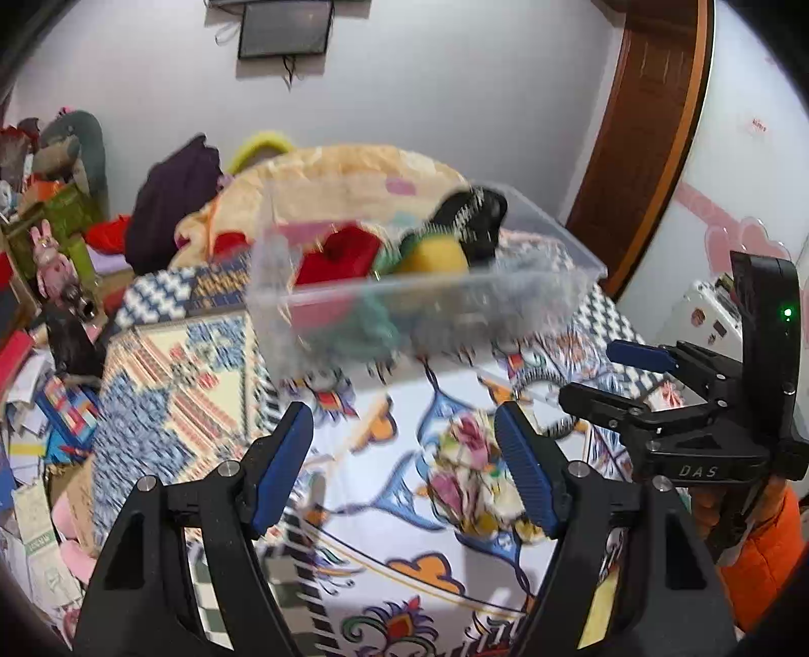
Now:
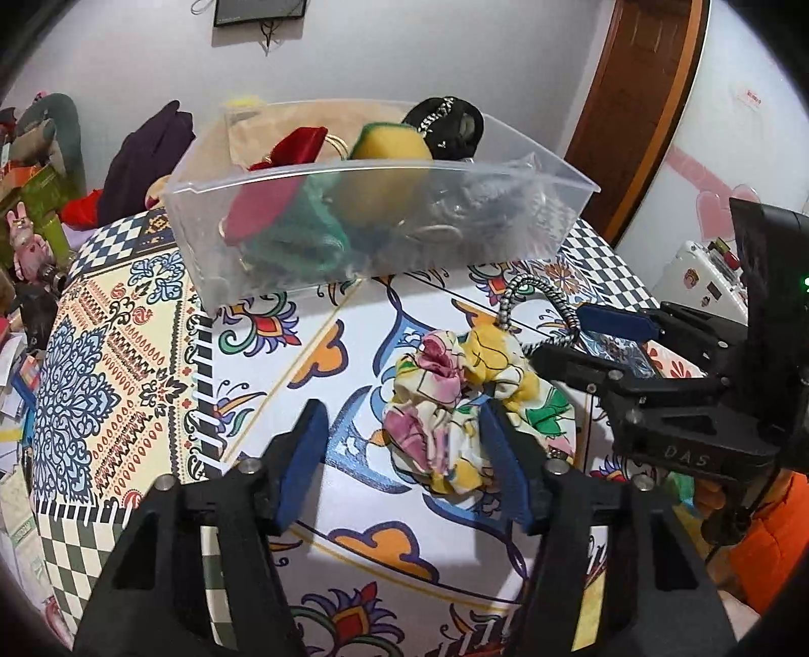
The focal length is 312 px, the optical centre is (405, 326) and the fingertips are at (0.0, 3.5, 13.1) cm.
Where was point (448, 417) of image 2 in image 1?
[479, 479]
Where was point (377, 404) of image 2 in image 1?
[420, 466]
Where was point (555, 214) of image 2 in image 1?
[568, 296]
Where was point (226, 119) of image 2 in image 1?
[271, 195]
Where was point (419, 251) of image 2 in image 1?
[450, 330]
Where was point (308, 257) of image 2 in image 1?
[361, 344]
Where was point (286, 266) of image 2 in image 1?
[342, 349]
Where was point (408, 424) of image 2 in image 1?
[449, 484]
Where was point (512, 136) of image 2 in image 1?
[533, 215]
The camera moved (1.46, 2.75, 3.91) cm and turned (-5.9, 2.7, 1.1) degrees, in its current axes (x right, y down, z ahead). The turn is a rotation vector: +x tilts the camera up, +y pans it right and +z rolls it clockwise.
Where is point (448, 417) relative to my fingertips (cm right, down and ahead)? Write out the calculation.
In image 1: (479, 479)
Lens distortion: too large to triangulate
Depth ≈ 11.7 cm
Right of the camera = (x − centre x) × depth ÷ focal length = (448 − 405) × 11.7 ÷ 312 = 1.6 cm
Down from the camera = (y − centre y) × depth ÷ focal length = (417 − 326) × 11.7 ÷ 312 = 3.4 cm
From the fingertips = (right, down, depth) − fingertips = (1.6, 3.4, 11.7) − (0.0, 3.5, 13.1) = (1.6, -0.1, -1.4) cm
Would closing now pinch that exact spot? yes
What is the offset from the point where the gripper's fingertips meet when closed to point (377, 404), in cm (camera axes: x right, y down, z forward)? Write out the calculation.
In image 1: (420, 466)
Lens distortion: too large to triangulate
Depth ≈ 13.3 cm
Right of the camera = (x − centre x) × depth ÷ focal length = (377 − 405) × 13.3 ÷ 312 = -1.2 cm
Down from the camera = (y − centre y) × depth ÷ focal length = (404 − 326) × 13.3 ÷ 312 = 3.3 cm
From the fingertips = (right, down, depth) − fingertips = (-1.2, 3.3, 13.3) − (0.0, 3.5, 13.1) = (-1.2, -0.2, 0.2) cm
Would closing now pinch that exact spot? yes
